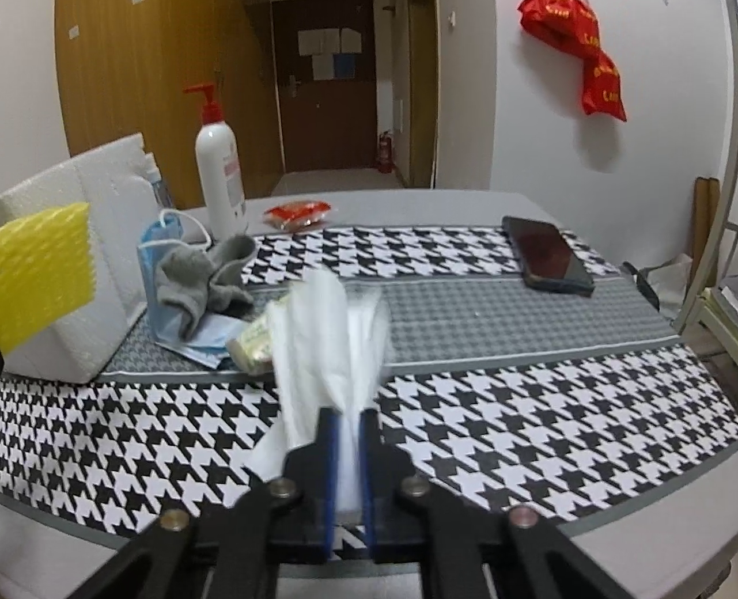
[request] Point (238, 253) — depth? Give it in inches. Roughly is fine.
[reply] 11 in
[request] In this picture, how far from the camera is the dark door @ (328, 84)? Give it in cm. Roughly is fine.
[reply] 326 cm
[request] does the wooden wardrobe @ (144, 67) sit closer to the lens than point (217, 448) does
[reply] no
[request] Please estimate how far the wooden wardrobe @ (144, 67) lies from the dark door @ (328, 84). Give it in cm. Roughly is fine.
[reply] 268 cm
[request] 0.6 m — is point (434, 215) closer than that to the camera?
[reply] yes
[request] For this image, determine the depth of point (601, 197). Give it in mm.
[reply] 1327 mm
